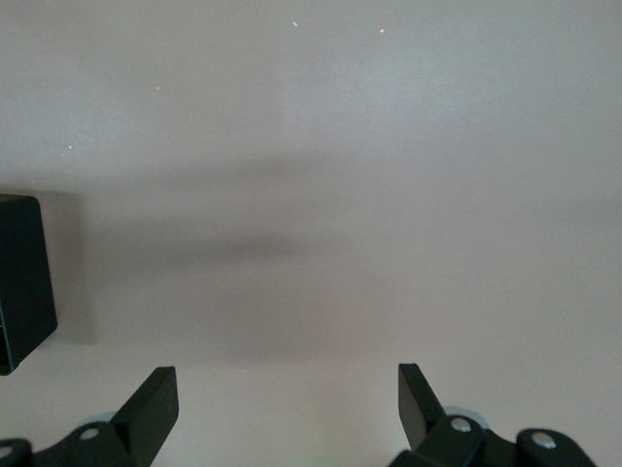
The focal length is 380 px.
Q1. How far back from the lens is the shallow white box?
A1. I can't find the shallow white box in this picture.

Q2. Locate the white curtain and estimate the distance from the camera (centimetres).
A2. I can't find the white curtain in this picture.

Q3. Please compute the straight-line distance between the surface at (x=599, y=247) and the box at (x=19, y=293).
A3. It's about 81.1 cm.

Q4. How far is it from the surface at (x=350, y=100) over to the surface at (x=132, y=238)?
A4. It's about 37.5 cm.

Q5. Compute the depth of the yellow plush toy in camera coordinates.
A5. I can't find the yellow plush toy in this picture.

